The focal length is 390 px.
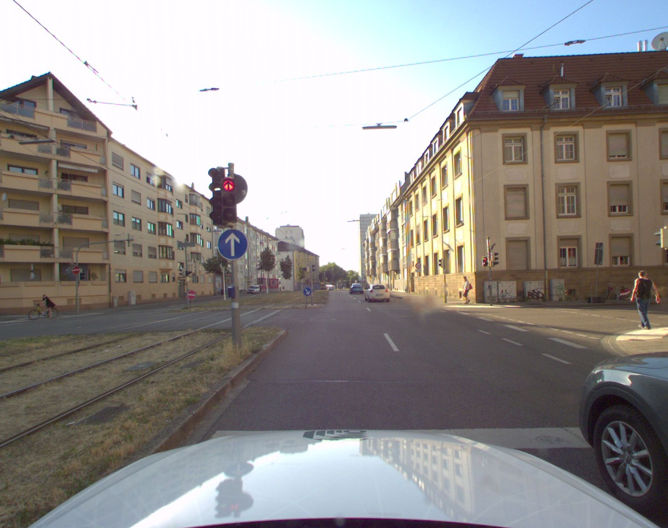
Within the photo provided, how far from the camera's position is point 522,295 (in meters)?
24.9

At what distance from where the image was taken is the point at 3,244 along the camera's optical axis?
28.7 metres

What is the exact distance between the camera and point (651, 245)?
981 inches

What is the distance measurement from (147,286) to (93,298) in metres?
9.54

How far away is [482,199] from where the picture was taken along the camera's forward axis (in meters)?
25.3

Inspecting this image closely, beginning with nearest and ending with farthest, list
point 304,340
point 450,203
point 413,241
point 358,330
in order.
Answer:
1. point 304,340
2. point 358,330
3. point 450,203
4. point 413,241

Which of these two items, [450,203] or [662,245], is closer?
[662,245]

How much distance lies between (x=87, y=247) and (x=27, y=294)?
6457 millimetres

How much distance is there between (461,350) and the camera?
8514mm

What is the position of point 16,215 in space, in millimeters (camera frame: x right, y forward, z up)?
(-24140, 29444, 3582)

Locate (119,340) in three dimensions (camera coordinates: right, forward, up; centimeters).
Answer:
(-604, 1078, -215)

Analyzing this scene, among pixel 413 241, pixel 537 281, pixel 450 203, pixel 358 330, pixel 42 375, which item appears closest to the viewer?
pixel 42 375

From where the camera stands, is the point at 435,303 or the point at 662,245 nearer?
the point at 662,245

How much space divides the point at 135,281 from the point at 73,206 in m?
9.46

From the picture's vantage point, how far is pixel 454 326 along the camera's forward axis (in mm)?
12778

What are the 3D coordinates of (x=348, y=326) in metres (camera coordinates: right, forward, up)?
(0.54, 13.45, -2.16)

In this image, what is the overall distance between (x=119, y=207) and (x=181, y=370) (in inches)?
1457

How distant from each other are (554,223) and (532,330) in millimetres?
16571

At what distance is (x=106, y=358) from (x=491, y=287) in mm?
20673

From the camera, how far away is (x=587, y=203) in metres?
25.2

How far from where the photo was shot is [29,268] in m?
31.4

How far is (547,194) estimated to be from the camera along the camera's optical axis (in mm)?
25193

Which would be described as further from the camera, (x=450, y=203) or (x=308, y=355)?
(x=450, y=203)
